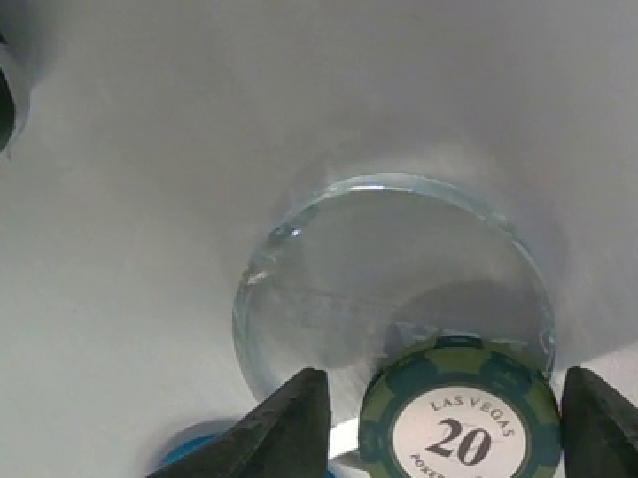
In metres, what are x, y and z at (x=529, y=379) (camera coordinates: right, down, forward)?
(0.038, 0.025, 0.133)

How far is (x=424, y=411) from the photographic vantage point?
136mm

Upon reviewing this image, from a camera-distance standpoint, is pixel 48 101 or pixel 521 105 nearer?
pixel 521 105

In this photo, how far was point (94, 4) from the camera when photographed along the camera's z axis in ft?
0.473

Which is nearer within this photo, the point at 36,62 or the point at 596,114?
the point at 596,114

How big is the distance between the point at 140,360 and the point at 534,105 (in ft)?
0.321

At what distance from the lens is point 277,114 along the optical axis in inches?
5.66

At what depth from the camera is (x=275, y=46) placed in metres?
0.140

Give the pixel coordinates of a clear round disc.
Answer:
(373, 266)

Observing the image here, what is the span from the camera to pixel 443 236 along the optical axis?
14.3cm

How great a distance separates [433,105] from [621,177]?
0.037 meters

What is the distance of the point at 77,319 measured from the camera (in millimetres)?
170

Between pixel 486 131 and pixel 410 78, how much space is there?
0.016 metres

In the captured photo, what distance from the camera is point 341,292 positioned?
0.498ft

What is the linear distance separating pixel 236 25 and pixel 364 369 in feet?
0.229

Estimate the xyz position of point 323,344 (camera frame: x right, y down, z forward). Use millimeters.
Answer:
(2, 22, 157)

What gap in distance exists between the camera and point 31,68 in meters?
0.151

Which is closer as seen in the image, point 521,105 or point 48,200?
point 521,105
